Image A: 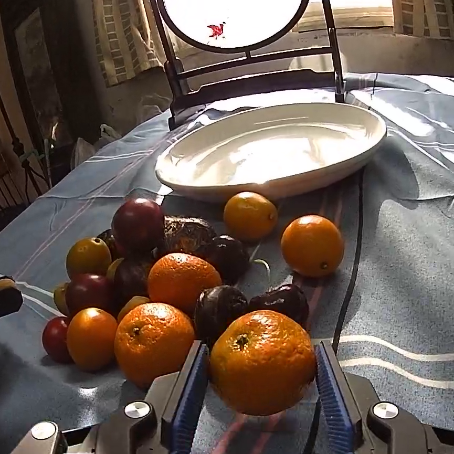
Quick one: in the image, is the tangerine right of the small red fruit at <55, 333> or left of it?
right
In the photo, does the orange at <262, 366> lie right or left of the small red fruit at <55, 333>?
right
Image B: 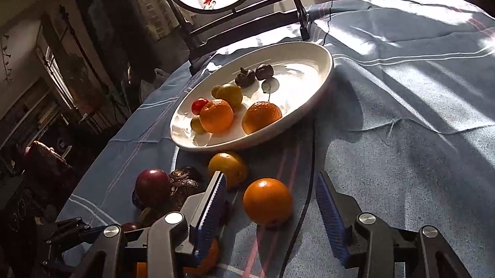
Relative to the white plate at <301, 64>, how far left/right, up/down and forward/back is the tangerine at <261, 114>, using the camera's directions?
6 centimetres left, then 8 centimetres down, then 12 centimetres back
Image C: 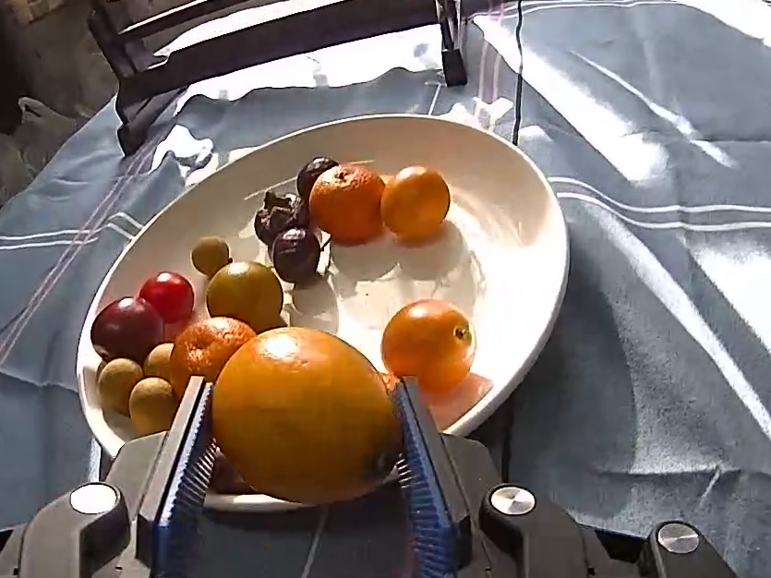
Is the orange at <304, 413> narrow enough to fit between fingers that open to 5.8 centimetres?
yes
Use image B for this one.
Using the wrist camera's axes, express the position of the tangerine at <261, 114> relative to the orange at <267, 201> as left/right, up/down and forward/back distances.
1 centimetre left, then 6 centimetres up, then 7 centimetres forward
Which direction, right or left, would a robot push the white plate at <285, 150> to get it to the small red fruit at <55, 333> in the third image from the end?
left
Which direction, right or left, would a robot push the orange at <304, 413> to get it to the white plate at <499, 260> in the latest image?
right
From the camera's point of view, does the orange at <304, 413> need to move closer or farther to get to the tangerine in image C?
farther
